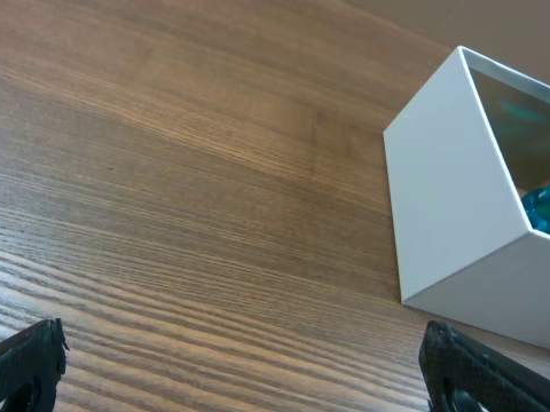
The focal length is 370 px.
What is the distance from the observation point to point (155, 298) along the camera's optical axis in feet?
0.671

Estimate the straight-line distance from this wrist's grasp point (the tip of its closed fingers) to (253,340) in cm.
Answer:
12.6

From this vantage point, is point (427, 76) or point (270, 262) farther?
point (427, 76)

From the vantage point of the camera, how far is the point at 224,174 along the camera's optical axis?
275 mm

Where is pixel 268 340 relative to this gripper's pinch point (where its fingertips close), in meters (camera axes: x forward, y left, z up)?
(0.122, -0.005, -0.044)

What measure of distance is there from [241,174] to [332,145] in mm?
104

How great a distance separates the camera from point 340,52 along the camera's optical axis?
45.5 centimetres

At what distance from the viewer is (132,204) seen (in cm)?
23.2

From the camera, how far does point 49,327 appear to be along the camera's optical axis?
8.5 cm

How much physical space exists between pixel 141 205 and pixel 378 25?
18.24 inches

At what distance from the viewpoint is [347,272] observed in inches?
10.51

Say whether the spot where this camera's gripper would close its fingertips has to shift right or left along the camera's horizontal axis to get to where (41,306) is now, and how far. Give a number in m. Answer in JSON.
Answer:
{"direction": "left", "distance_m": 0.110}

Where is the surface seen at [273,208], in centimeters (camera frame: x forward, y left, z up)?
(27.4, 0.2, -0.2)

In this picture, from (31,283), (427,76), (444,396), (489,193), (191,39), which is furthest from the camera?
(427,76)

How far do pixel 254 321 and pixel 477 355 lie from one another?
15.7cm

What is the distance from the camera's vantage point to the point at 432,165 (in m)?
0.292

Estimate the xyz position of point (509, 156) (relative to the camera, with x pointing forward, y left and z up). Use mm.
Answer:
(386, -232, 50)

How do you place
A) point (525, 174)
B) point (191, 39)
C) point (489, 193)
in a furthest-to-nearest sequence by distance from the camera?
point (525, 174)
point (191, 39)
point (489, 193)

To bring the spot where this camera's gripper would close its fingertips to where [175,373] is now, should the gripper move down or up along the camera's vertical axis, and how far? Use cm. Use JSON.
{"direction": "down", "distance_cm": 5.2}

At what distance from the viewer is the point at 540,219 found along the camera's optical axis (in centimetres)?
33.8

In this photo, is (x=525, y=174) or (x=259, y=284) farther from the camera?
(x=525, y=174)

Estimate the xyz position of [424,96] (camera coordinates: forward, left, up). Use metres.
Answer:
(0.332, -0.129, 0.095)

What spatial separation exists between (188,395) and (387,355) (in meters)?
0.129

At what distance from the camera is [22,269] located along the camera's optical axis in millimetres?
185

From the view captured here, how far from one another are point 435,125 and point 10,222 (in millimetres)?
303

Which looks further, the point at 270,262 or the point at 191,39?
the point at 191,39

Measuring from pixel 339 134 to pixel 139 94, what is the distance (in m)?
0.183
